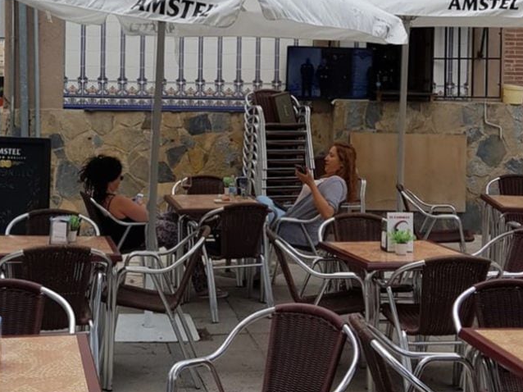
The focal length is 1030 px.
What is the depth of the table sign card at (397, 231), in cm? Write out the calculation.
Edge pixels: (399, 211), (399, 255)
Physical size ~ 27.0 cm
Apparent size = 255 - 211 = 44 px
Depth = focal length * physical size / apparent size = 1030 * 27.0 / 44 = 632.0 cm
